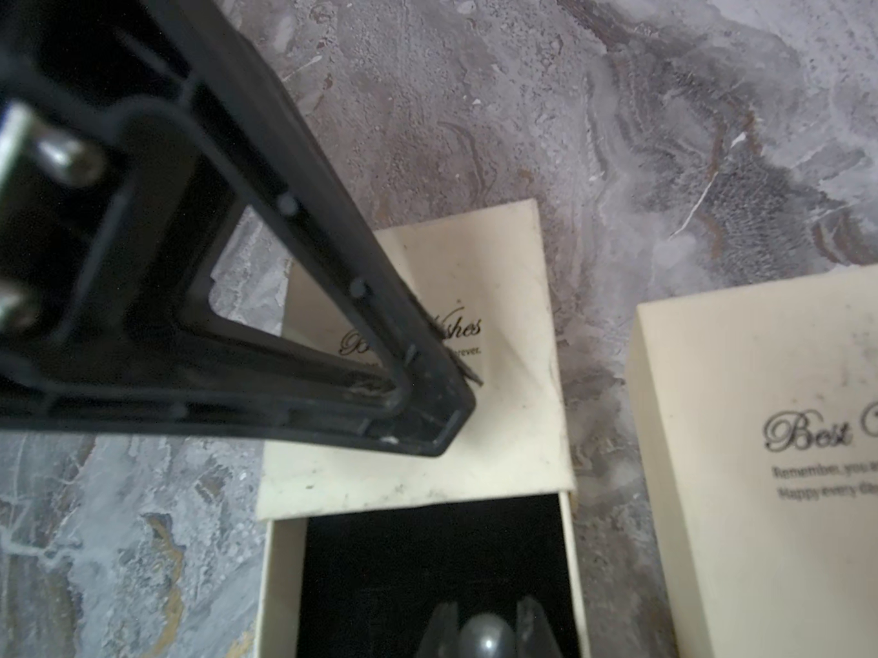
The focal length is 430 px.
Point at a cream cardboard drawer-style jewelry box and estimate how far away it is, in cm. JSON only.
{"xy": [357, 573], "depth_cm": 10.9}
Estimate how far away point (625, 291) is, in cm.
14.8
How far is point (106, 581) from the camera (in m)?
0.15
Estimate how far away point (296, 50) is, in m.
0.24
